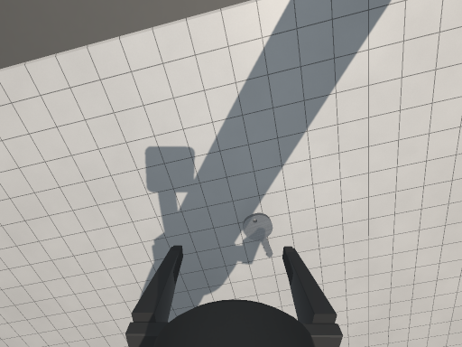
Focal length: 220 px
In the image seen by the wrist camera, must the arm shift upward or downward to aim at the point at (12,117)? up
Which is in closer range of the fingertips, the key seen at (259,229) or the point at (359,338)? key seen at (259,229)
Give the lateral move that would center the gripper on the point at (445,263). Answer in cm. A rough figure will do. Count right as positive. 22
